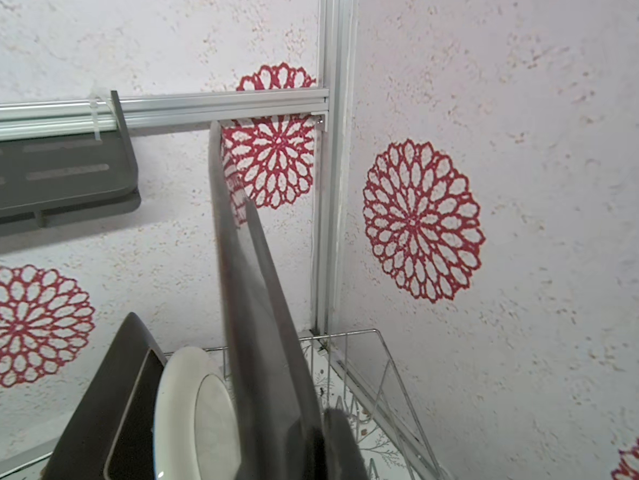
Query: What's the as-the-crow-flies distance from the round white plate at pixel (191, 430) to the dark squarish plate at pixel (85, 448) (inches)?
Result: 3.6in.
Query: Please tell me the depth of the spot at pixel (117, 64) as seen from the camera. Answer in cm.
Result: 39.8cm.
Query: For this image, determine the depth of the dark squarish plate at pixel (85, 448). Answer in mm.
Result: 280mm.
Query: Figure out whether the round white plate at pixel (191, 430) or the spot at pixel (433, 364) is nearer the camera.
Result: The round white plate at pixel (191, 430).
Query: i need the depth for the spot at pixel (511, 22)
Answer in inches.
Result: 13.3in.
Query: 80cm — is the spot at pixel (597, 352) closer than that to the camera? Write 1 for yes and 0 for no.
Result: 1
